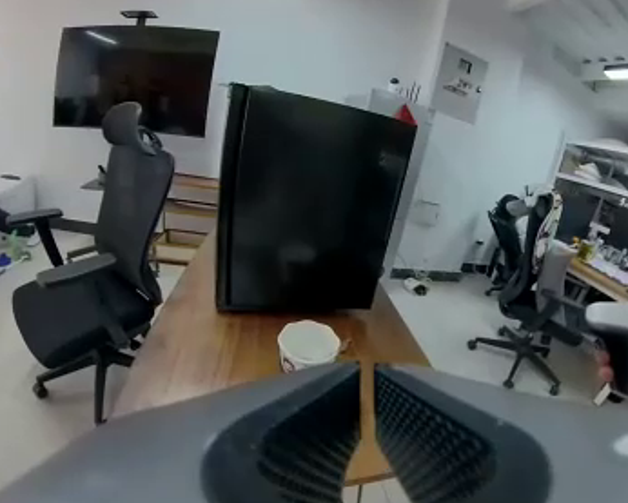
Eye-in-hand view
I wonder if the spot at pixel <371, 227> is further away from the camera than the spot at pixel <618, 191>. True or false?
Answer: false
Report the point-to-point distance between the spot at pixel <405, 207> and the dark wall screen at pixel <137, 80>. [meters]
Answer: 2.09
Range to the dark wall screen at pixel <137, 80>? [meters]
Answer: 1.54
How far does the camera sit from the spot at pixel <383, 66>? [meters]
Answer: 1.91
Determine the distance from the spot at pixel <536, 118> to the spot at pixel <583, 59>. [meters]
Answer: 1.22
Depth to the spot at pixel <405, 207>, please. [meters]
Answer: 1.91
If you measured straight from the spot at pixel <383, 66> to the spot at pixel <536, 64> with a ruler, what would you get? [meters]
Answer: 1.77
